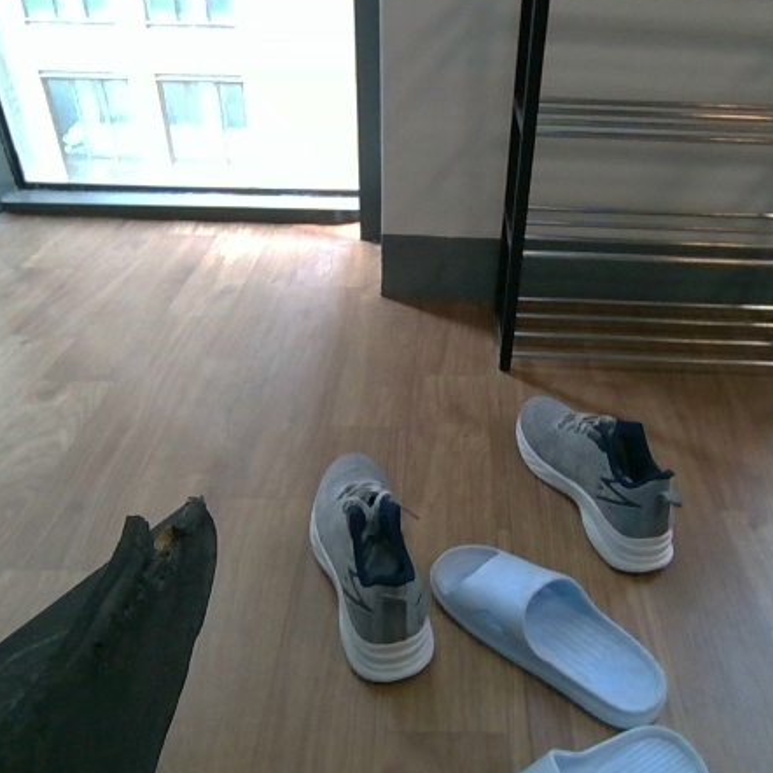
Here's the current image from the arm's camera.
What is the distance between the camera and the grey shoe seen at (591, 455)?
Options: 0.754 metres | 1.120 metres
0.754 metres
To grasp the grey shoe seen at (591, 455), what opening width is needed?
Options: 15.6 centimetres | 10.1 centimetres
10.1 centimetres
